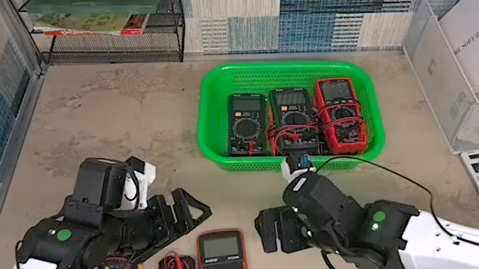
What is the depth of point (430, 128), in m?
1.087
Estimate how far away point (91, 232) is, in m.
0.556
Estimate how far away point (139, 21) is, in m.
1.041
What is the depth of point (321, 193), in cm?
60.7
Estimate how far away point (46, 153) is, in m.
1.054
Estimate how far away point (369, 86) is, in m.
1.039
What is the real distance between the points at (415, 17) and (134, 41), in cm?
70.3
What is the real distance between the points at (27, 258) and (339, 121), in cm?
63.5
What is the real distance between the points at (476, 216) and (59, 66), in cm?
104.5
